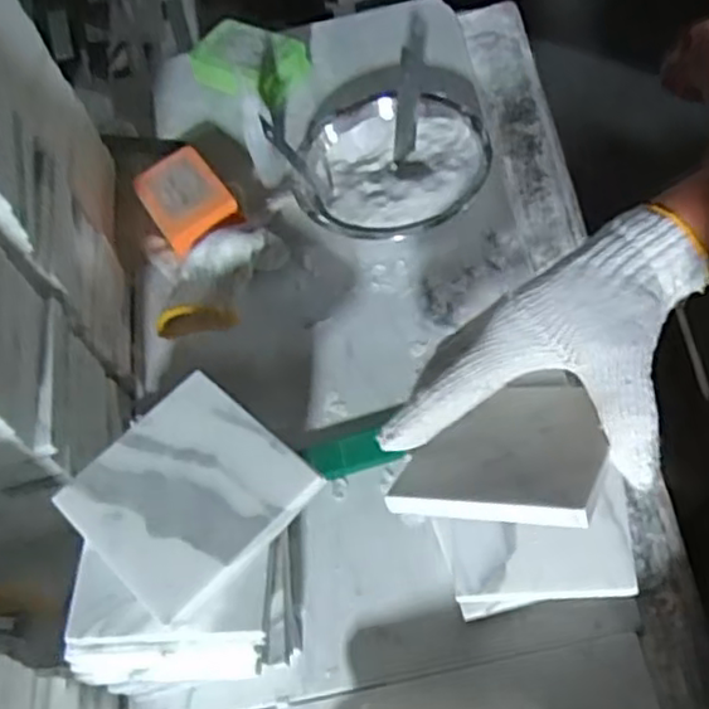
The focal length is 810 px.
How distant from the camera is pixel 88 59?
171.8 centimetres

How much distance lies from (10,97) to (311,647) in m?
0.378

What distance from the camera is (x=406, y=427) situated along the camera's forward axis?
38.8 centimetres

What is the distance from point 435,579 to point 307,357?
0.191 metres

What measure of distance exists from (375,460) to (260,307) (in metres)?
0.153

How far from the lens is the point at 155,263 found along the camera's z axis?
63.6cm

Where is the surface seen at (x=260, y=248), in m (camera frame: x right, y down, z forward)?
(-0.066, -0.075, 0.589)

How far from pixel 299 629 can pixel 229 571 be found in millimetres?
117

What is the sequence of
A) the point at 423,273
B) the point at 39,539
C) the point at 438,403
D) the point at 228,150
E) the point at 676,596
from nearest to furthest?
the point at 438,403 < the point at 676,596 < the point at 39,539 < the point at 423,273 < the point at 228,150

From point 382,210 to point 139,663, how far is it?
0.346m

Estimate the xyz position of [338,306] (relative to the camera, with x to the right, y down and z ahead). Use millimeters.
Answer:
(-11, -35, 607)

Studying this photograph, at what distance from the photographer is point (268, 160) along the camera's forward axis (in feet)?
2.172

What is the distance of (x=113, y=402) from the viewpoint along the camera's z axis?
57.0 cm

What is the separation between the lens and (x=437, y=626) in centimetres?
46.8

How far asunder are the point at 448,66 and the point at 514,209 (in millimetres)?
185

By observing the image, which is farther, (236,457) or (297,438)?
(297,438)

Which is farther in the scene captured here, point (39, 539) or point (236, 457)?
point (39, 539)

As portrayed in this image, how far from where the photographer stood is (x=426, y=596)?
0.477 meters

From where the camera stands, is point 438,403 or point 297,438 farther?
point 297,438

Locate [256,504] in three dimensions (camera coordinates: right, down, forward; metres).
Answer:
(-0.048, 0.074, 0.399)

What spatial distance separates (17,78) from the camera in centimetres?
53.8

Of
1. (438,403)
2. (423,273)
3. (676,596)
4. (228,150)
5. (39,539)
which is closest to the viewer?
(438,403)

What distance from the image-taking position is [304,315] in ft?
1.977
